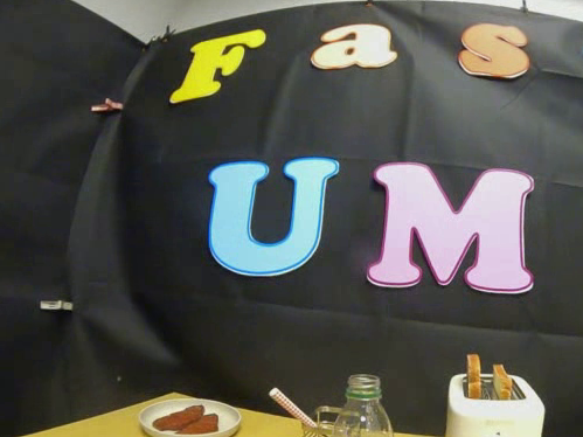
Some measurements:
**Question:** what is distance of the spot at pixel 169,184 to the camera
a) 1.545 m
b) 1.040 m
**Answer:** b

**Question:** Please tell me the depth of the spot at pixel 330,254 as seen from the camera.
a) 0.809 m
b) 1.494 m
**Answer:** a

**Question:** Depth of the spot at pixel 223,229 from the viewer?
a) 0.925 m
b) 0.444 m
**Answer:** a

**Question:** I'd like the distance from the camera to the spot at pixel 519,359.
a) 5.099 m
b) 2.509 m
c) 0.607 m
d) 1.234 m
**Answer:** c

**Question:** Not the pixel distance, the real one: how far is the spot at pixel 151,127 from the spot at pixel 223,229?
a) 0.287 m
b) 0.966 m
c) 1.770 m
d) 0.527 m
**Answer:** d

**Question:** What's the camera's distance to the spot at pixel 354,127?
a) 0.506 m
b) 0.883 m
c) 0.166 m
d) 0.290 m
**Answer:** b

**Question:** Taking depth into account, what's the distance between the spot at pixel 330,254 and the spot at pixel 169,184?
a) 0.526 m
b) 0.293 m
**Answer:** a

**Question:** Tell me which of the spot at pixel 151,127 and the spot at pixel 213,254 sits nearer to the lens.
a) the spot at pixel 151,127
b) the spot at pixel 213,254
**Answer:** b

